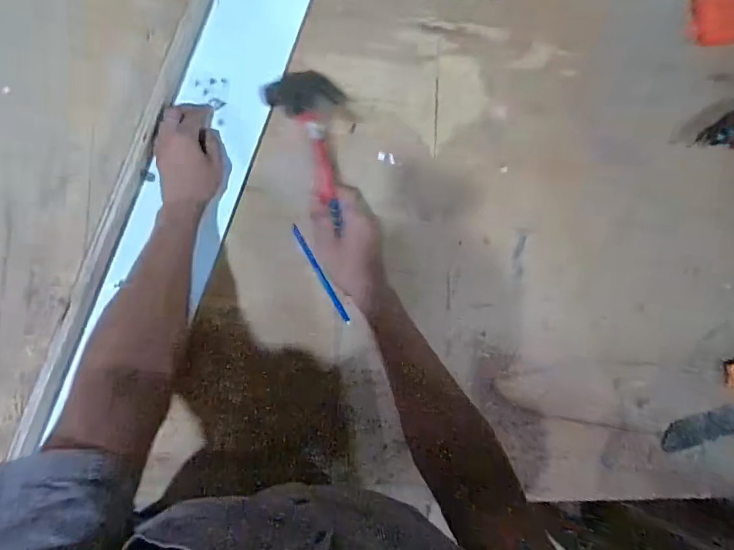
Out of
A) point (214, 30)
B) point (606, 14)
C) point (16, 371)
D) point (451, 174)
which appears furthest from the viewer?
point (606, 14)

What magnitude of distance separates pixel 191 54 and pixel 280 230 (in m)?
0.268

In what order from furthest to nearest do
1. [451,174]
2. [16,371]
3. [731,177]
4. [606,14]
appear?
[606,14] → [731,177] → [451,174] → [16,371]

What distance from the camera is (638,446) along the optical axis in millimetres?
776

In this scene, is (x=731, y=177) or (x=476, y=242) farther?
(x=731, y=177)

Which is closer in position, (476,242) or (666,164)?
(476,242)

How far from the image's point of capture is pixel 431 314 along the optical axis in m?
0.717

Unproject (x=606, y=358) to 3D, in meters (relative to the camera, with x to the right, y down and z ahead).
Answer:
(0.379, 0.135, 0.786)

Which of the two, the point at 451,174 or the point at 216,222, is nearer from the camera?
the point at 216,222

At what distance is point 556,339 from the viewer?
776 mm

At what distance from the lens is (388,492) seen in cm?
66.5

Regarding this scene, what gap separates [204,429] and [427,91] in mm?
598

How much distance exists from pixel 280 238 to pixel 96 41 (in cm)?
37.4

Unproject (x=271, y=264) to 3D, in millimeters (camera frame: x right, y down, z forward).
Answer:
(-139, -16, 655)

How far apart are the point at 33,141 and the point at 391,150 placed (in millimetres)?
495

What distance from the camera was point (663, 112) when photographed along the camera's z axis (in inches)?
38.92

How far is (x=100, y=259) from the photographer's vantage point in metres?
0.547

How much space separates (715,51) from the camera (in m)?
0.938

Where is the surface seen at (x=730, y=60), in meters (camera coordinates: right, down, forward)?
(0.668, -0.399, 0.932)

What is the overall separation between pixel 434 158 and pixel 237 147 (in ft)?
0.971

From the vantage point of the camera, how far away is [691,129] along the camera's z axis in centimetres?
88.8

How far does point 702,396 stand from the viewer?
33.09 inches

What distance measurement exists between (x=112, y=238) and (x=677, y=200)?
96.8 cm
